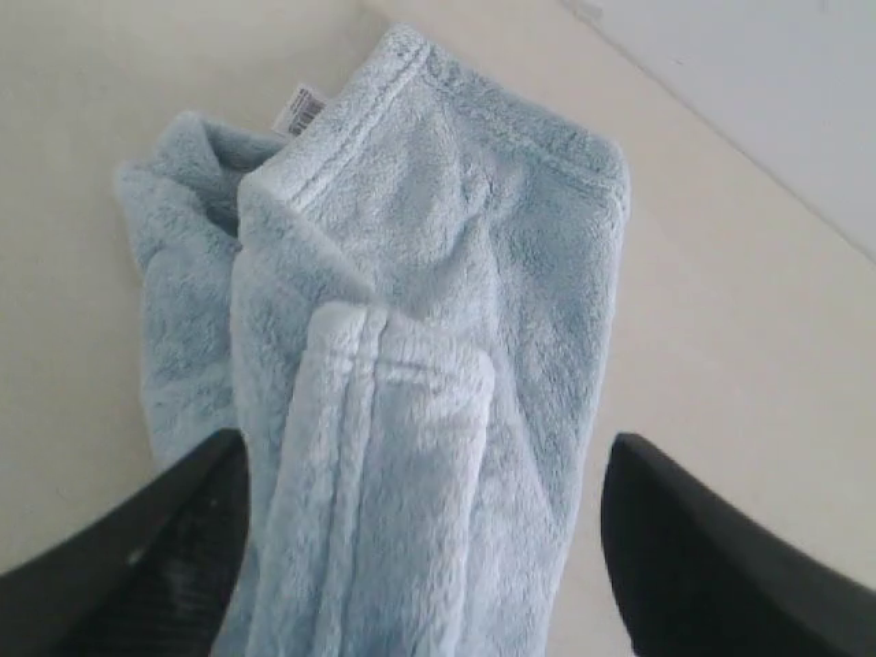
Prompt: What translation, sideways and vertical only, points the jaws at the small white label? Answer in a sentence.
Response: Jog 0.061 m to the left and 0.046 m up.

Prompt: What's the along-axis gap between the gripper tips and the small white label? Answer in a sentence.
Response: It's 0.230 m.

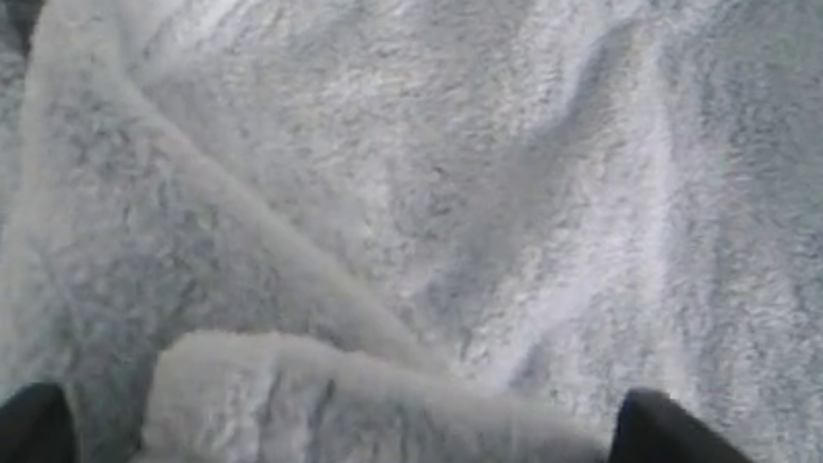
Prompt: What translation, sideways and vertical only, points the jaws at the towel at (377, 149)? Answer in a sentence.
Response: Jog 0.006 m to the right and 0.010 m up.

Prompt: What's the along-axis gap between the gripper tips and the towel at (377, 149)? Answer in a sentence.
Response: It's 0.087 m.

